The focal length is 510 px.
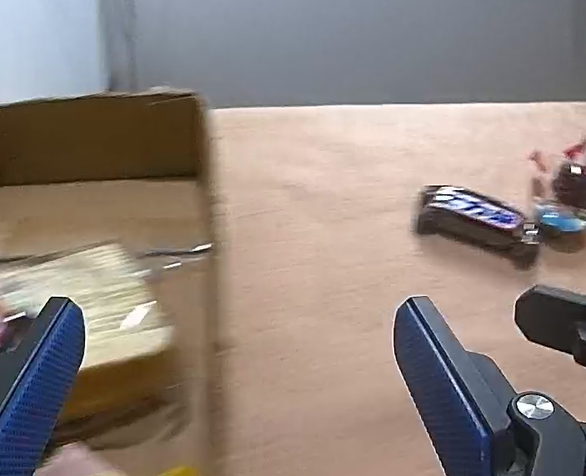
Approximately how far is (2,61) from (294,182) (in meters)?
0.262

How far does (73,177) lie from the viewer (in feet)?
1.046

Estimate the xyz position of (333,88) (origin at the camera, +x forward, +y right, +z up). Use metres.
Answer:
(0.835, 0.070, 0.249)

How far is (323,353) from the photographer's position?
0.781ft

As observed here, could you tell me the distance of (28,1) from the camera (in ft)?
1.310

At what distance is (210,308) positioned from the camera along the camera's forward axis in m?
0.253

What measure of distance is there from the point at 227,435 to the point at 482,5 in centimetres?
81.5

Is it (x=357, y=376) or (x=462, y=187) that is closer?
(x=357, y=376)

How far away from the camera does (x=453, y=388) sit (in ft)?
0.285

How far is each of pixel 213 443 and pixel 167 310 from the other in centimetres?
7.8

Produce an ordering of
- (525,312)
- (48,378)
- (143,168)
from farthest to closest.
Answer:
(143,168) → (525,312) → (48,378)

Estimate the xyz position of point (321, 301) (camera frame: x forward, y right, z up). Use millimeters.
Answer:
(262, 15, -33)

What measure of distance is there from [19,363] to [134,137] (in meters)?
0.245

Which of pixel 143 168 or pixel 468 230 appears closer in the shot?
pixel 468 230

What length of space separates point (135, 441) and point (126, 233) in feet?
0.441

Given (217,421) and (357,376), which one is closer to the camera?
(217,421)

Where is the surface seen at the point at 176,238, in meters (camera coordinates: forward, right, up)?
(0.287, -0.066, -0.001)

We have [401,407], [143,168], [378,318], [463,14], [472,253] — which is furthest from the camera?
[463,14]

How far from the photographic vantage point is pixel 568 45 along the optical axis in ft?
2.756

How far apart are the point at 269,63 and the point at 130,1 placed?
0.805ft

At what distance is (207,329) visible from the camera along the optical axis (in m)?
0.243

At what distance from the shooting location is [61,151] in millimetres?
307

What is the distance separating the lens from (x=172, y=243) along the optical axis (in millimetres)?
285
